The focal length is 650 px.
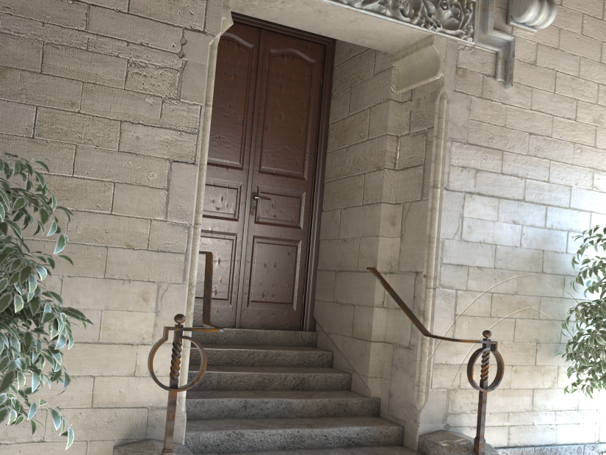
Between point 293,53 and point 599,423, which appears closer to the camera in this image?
point 599,423

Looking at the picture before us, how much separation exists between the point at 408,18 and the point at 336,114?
1131 mm

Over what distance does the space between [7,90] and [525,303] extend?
9.51 feet

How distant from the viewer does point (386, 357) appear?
3765 millimetres

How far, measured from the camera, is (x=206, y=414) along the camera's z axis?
331 cm

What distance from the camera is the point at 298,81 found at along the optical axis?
4.52 metres

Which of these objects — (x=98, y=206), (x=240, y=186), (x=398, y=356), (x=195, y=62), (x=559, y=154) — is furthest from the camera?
(x=240, y=186)

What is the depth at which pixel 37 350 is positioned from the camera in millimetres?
2010

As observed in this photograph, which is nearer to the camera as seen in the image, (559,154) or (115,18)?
(115,18)

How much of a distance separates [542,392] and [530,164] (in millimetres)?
1345

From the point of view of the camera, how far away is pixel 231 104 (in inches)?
170

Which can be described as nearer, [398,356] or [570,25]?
[398,356]

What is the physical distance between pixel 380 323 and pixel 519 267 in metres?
0.87

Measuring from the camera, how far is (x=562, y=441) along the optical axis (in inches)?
152

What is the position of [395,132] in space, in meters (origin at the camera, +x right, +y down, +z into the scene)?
(0.55, -0.56, 3.89)

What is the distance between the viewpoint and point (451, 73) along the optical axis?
3592mm

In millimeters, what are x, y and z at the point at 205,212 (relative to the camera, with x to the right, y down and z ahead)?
(-631, -94, 4206)

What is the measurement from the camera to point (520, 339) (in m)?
3.74

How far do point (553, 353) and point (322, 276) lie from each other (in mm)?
1523

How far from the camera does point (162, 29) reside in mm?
2910

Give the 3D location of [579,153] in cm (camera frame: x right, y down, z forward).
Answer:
(169, -45, 399)

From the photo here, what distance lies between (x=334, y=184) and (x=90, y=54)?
6.62 ft

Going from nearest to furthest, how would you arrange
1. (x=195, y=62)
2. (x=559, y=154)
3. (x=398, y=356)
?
(x=195, y=62) < (x=398, y=356) < (x=559, y=154)
